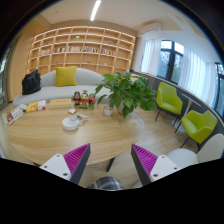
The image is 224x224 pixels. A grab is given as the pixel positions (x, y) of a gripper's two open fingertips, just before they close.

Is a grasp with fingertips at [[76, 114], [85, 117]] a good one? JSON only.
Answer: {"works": false, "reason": "finger_hits_object"}

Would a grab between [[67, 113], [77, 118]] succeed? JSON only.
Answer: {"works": true}

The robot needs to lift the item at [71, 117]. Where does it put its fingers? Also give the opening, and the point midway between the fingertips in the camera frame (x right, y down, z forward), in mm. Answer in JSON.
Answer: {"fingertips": [[67, 114], [77, 117]], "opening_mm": 76, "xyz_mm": [-230, 23, 467]}

